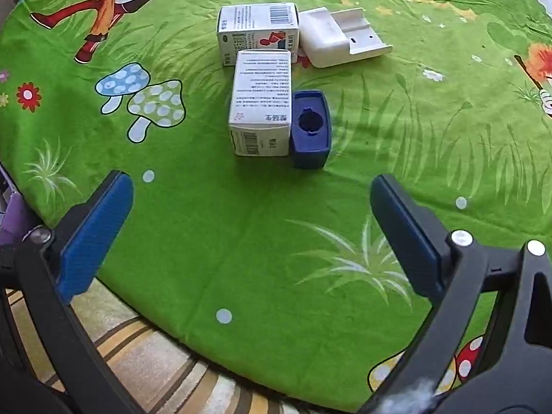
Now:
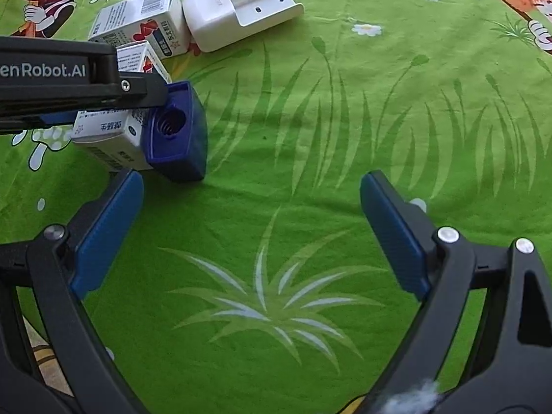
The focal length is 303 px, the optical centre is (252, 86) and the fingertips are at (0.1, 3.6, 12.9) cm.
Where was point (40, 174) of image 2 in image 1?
[144, 146]
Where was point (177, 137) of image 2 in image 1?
[317, 134]
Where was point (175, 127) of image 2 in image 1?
[314, 126]
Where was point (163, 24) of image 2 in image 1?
[290, 37]
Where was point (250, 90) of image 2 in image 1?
[354, 105]
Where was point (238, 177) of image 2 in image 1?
[349, 169]
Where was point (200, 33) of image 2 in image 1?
[319, 52]
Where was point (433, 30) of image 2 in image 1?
[477, 85]
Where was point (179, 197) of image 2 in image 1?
[302, 181]
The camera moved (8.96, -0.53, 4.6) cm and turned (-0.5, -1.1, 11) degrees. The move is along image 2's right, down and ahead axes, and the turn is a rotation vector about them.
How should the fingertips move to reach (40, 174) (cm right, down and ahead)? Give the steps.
Same point in image 1: (144, 146)
Lens distortion: too large to triangulate
Estimated depth ≈ 17.9 cm
Right of the camera ≈ -15.9 cm
Down from the camera ≈ 6.6 cm
Offset = (right, down, depth) − fingertips = (-15.9, 6.6, 17.9) − (0.1, 3.6, 12.9) = (-16.0, 3.0, 5.0) cm
Between the fingers? no
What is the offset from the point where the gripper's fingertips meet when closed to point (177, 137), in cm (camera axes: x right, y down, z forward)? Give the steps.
Same point in image 1: (317, 134)
Lens distortion: small
Corrected for the turn = (317, 134) rotated by (0.5, 1.1, -11) degrees = (331, 118)
Disparity in x = 331 − 177 = 154 px
Pixels from centre = 331 − 252 = 79 px
Depth = (focal length × move right − pixels from centre × move ahead) ÷ disparity = (303 × 8.96 − 79 × 4.6) ÷ 154 = (2714.88 − 363.4) ÷ 154 = 2351.48 ÷ 154 = 15.3 cm
Right of the camera = (x − centre x) × depth ÷ focal length = (177 − 252) × 15.3 ÷ 303 = -3.8 cm
Down from the camera = (y − centre y) × depth ÷ focal length = (137 − 86) × 15.3 ÷ 303 = 2.6 cm
Offset = (right, down, depth) − fingertips = (-3.8, 2.6, 15.3) − (0.1, 3.6, 12.9) = (-3.9, -1.0, 2.4) cm
Between the fingers? no
